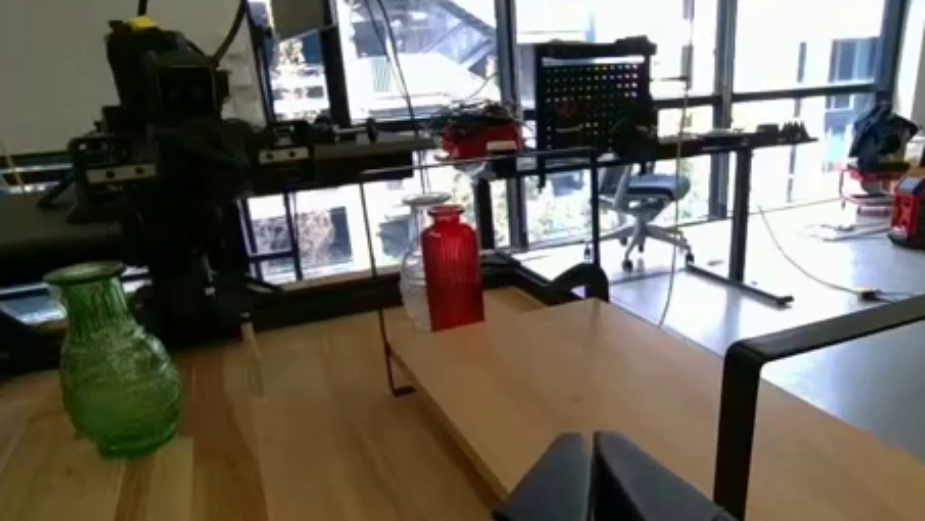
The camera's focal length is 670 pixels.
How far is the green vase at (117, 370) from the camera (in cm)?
47.3
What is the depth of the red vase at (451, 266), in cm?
60.7
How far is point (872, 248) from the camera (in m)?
4.012
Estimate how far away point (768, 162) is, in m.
4.354
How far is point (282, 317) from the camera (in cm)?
73.2
